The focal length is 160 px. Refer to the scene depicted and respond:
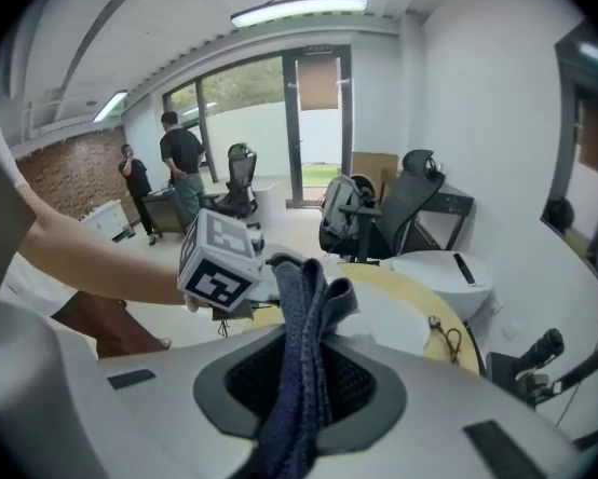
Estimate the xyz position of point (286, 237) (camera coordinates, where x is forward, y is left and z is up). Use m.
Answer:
(2.104, 0.162, 0.022)

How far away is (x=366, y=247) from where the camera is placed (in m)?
0.900

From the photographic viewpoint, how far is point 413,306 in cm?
35.9

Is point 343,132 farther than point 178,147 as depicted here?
Yes

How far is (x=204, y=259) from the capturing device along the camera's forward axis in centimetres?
12.5

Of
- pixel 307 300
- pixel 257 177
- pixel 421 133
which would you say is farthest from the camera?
pixel 257 177

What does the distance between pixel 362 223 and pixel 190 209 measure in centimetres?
192.5

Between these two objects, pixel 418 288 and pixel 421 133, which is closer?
pixel 418 288

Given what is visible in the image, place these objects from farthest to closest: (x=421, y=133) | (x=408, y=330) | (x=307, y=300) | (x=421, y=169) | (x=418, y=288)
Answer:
1. (x=421, y=133)
2. (x=421, y=169)
3. (x=418, y=288)
4. (x=408, y=330)
5. (x=307, y=300)

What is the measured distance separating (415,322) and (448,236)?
4.049ft

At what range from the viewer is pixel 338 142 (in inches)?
87.73

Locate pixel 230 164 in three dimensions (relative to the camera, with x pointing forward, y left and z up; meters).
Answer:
(1.365, 0.631, 0.692)

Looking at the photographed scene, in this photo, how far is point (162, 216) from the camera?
2.083m

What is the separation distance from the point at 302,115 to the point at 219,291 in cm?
274.6

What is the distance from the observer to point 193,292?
14.3 cm

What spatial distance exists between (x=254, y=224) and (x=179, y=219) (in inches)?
42.53

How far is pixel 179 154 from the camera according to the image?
1.425m

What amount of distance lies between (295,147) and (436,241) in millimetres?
2283

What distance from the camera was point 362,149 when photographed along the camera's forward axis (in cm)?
193.8

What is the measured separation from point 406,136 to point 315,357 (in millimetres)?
2282

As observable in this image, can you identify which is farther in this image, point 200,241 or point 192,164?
point 192,164

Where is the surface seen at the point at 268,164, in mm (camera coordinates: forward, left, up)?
(2624, 529, 1285)

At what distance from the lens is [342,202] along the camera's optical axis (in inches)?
36.76
